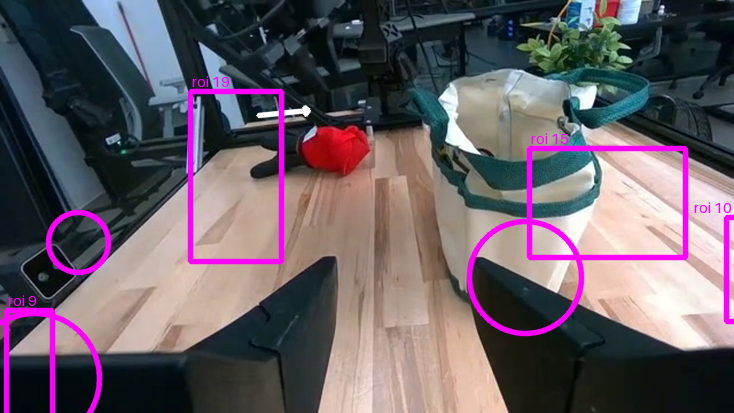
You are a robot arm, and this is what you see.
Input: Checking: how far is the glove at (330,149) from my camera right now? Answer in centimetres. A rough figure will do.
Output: 56cm
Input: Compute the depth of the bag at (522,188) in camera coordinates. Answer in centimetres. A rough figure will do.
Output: 22cm
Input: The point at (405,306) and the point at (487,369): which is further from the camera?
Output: the point at (405,306)
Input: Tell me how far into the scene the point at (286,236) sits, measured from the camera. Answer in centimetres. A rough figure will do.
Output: 43cm
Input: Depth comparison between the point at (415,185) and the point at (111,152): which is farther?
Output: the point at (111,152)
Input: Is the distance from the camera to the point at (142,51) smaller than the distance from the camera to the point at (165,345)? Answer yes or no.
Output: no
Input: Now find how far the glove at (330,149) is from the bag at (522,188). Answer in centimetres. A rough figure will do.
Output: 38cm
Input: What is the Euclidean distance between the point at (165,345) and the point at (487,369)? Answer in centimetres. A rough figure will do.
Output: 25cm
